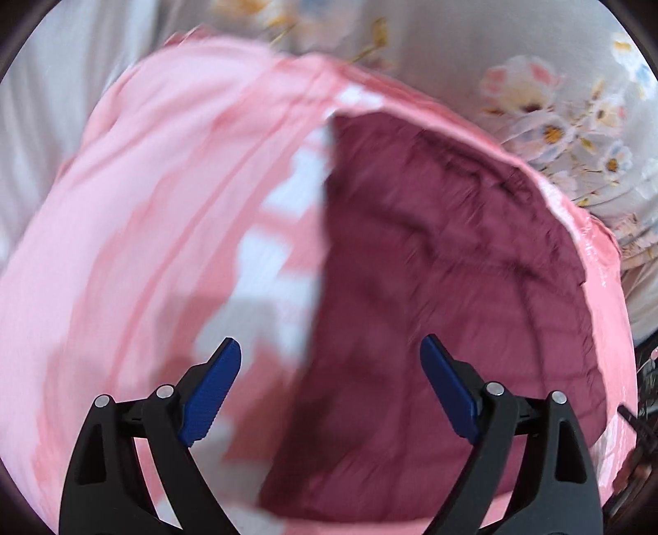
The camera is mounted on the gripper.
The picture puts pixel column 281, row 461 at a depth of 12cm.
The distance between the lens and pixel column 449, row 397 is 8cm.
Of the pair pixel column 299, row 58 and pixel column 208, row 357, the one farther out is pixel column 299, row 58.
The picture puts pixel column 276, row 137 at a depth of 31cm.
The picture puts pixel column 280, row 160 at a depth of 28cm.
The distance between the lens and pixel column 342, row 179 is 26cm.
